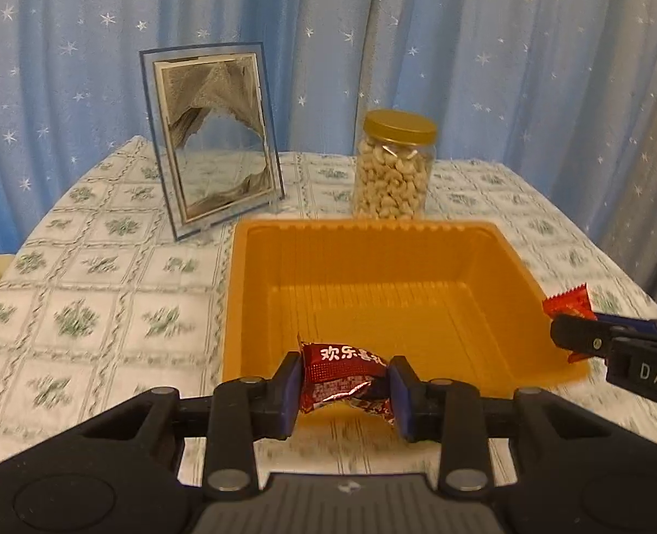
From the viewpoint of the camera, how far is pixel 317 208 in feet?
1.800

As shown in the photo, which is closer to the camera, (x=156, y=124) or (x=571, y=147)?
(x=156, y=124)

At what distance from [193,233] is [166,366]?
0.185m

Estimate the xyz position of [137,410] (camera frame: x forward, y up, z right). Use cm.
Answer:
(8.4, -3.4, -4.6)

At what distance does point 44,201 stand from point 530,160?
1148 millimetres

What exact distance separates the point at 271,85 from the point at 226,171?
32.4cm

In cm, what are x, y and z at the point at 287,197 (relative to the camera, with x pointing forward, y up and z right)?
(56.9, 9.9, -5.8)

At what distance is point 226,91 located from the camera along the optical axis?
443 millimetres

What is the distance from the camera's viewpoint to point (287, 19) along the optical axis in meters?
0.626

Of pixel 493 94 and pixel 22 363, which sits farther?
pixel 493 94

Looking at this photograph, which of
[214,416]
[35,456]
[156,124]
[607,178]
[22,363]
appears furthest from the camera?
[607,178]

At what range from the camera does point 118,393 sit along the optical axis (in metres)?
0.285

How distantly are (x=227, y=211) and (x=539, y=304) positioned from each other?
1.181 ft

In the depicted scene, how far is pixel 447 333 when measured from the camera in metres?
0.372

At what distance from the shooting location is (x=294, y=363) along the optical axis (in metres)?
0.134

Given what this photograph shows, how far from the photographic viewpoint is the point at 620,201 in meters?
1.033

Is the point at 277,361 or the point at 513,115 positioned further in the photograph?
the point at 513,115

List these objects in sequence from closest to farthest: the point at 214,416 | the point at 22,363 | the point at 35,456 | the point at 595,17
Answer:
1. the point at 35,456
2. the point at 214,416
3. the point at 22,363
4. the point at 595,17

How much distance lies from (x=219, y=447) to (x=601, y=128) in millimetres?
1042

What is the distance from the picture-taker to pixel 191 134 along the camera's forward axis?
42.3 centimetres

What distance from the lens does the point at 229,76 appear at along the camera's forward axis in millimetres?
441

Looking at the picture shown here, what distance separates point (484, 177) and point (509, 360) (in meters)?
0.461

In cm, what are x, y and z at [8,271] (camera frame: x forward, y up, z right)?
(37.6, -0.6, -38.6)
